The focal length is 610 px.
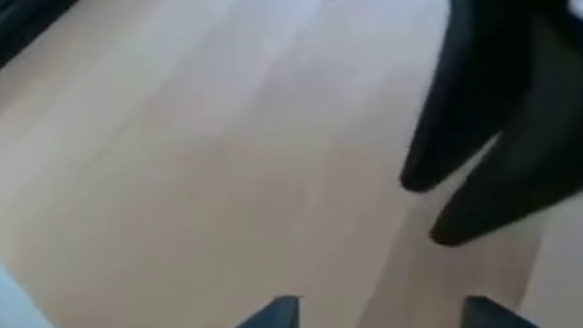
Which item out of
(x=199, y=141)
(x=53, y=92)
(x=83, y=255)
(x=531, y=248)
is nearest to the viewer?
(x=531, y=248)

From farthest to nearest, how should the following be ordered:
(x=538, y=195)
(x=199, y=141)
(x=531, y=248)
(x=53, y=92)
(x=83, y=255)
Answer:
1. (x=53, y=92)
2. (x=199, y=141)
3. (x=83, y=255)
4. (x=531, y=248)
5. (x=538, y=195)

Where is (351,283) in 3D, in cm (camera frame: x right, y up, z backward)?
(2.1, -4.2, -21.0)

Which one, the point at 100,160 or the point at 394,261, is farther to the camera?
the point at 100,160

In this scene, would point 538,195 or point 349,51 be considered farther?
point 349,51

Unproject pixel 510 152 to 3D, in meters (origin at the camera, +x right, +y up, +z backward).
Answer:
(0.059, 0.003, -0.163)

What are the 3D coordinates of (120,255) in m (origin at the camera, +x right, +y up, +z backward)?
(-0.066, -0.036, -0.237)

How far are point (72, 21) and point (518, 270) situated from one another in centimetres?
29.2

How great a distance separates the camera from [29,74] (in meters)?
0.339

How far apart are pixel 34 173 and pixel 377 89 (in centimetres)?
16.0

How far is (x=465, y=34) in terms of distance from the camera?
17.7 cm

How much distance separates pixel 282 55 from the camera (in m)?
0.313

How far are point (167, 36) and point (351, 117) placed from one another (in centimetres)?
12.7

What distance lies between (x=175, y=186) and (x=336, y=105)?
0.080 metres

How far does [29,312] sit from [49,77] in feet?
0.699

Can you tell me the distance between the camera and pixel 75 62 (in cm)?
34.0

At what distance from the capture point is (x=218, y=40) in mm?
332

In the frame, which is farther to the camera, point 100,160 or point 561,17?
point 100,160

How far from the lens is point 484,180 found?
16.9cm

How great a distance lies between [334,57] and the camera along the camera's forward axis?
30.4cm

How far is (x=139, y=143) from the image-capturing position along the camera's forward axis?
283 millimetres

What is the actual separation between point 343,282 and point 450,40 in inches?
3.48

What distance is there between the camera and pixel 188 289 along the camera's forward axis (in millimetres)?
220
